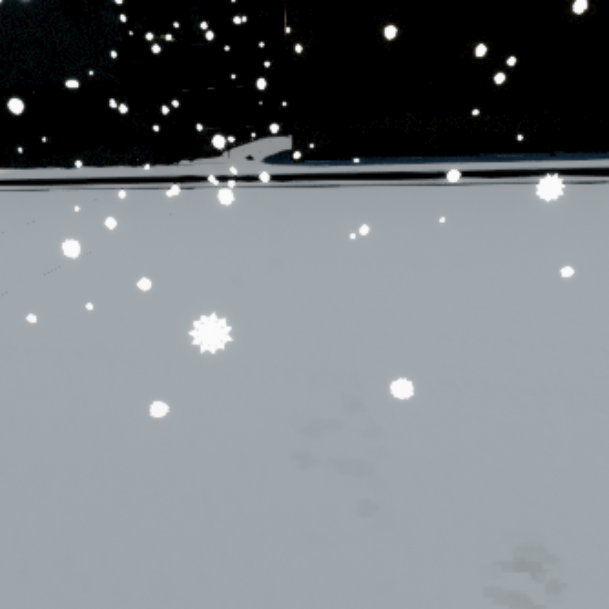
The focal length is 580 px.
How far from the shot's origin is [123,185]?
17.0 m

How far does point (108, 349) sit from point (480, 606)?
471 cm

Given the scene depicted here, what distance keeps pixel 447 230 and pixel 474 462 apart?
22.7 feet

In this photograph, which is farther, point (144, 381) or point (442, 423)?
point (144, 381)

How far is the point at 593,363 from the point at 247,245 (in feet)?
20.3

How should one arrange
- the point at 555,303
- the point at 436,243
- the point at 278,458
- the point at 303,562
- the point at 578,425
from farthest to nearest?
the point at 436,243
the point at 555,303
the point at 578,425
the point at 278,458
the point at 303,562

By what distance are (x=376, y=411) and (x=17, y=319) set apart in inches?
194

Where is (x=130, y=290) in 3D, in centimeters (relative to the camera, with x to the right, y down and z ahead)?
(-244, -16, 818)

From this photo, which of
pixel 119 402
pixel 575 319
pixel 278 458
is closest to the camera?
pixel 278 458

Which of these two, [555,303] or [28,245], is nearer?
[555,303]

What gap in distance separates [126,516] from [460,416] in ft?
8.81

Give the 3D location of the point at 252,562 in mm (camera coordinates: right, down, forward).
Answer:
(-303, 1493, 3165)

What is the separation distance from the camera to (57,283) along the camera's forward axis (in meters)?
8.70

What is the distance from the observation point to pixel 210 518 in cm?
356

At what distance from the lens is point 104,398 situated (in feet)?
17.0

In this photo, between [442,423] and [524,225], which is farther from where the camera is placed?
[524,225]

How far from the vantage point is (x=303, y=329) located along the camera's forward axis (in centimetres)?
654

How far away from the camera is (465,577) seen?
9.92 feet

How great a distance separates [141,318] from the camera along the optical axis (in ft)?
23.3

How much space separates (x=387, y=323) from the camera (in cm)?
658

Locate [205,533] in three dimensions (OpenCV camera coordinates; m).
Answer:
(-0.62, 1.42, 3.42)

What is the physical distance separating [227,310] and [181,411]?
245 cm

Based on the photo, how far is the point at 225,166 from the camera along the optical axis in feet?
58.6
